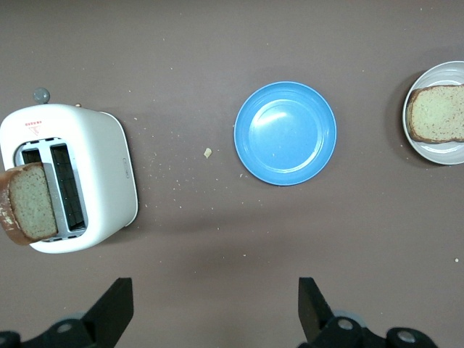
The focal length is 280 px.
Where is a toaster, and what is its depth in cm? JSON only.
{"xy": [80, 143], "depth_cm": 40.3}
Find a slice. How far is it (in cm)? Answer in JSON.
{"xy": [27, 221], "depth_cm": 36.1}
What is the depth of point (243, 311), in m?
0.602
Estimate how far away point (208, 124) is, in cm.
56.1
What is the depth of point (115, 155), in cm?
48.7
